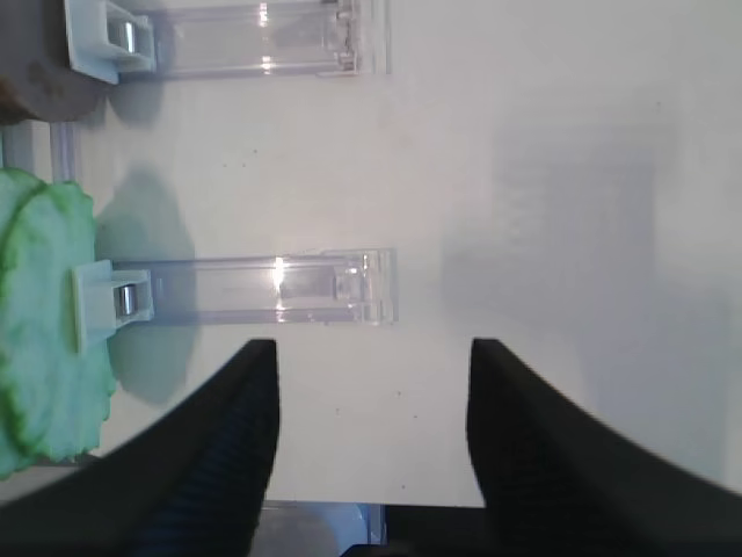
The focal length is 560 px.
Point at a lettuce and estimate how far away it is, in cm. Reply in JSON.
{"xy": [41, 315], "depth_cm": 23.1}
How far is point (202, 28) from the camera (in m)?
0.287
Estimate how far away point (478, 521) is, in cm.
31.1
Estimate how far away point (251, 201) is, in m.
0.293
